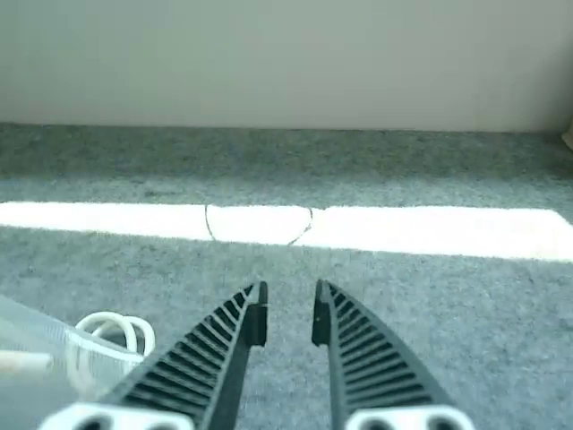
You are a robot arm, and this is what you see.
Question: Judge whether the pale wall @ (286, 54) lies more than 20 centimetres away from the camera. Answer in JSON.
Answer: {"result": true}

Question: Find the distance between the surface at (545, 118) and the camera. Give it in cm. Answer in JSON.
Answer: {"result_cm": 47.4}

Question: Which one is more in the foreground, the surface at (153, 293) or the surface at (171, 165)? Answer in JSON.
Answer: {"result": "surface at (153, 293)"}

Question: Can you tell how far the surface at (221, 81) is from the camera? Give it in cm. Answer in JSON.
Answer: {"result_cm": 44.9}

Question: Need to know how much deeper the surface at (385, 120) is than the surface at (64, 173). Give it in cm. Answer in JSON.
Answer: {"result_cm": 7.7}

Question: What's the depth of the surface at (541, 258) in this frame? Give it in cm. Answer in JSON.
Answer: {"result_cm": 31.8}

Question: dist the surface at (541, 258) to the pale wall @ (286, 54)? Give it in cm. Answer in JSON.
Answer: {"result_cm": 30.8}

